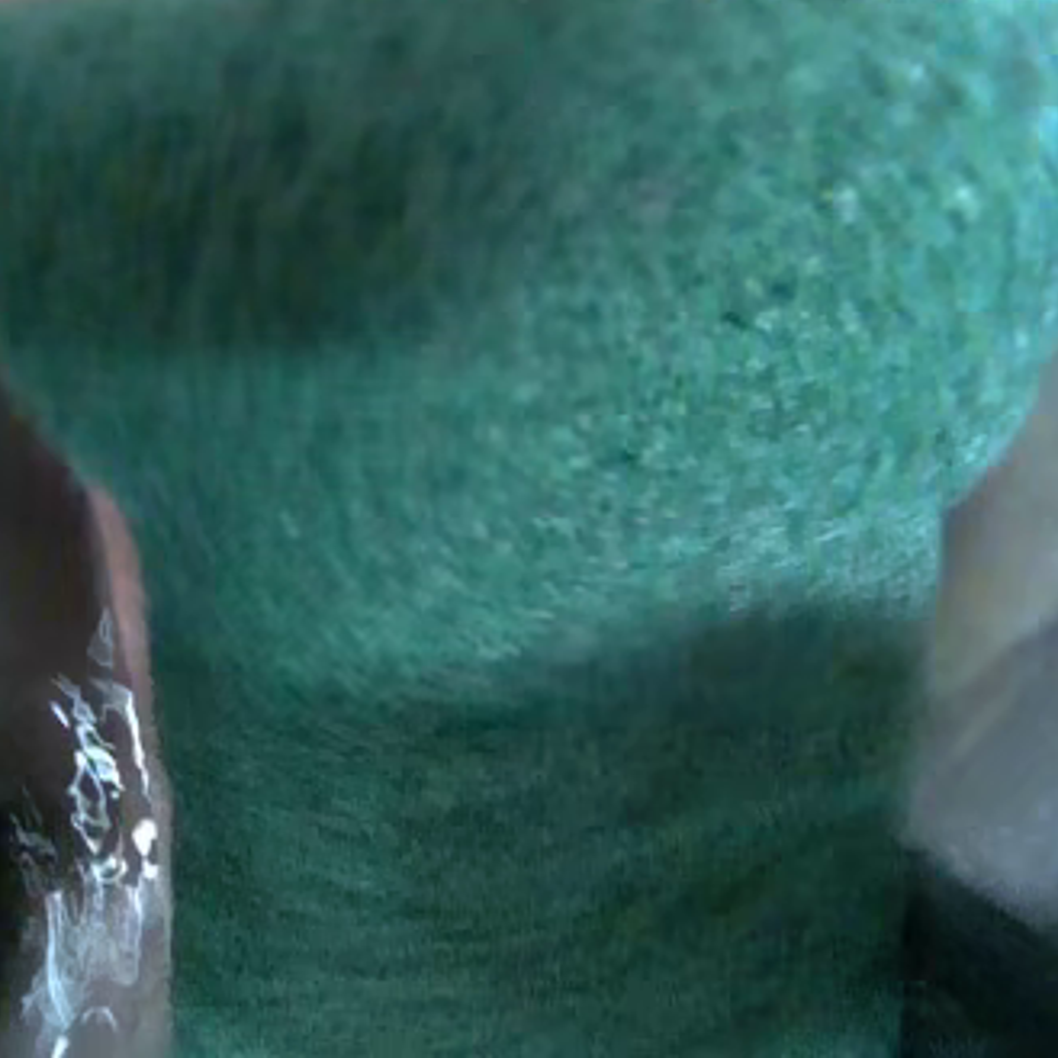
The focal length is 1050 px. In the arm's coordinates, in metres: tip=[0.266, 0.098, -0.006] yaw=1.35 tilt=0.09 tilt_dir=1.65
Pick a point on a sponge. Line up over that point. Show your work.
Sponge: pixel (525, 268)
Where the gripper would land: (414, 850)
Error right in the image ≈ 0.006 m
Error up in the image ≈ 0.056 m
Image right, in the arm's axes = (cos(yaw), sin(yaw)) = (cos(1.35), sin(1.35)) = (0.219, 0.976)
Image up, in the arm's axes = (-sin(yaw), cos(yaw)) = (-0.976, 0.219)
Move = error right × image right + error up × image up = 0.006 × (0.219, 0.976) + 0.056 × (-0.976, 0.219) = (-0.053, 0.018) m
New position = tip + move = (0.266, 0.098) + (-0.053, 0.018) = (0.213, 0.116) m
Distance to move = √((-0.053)² + 0.018²) = 0.056 m
Lined up already (within 0.02 m)? 0.056 ≥ 0.02, so no
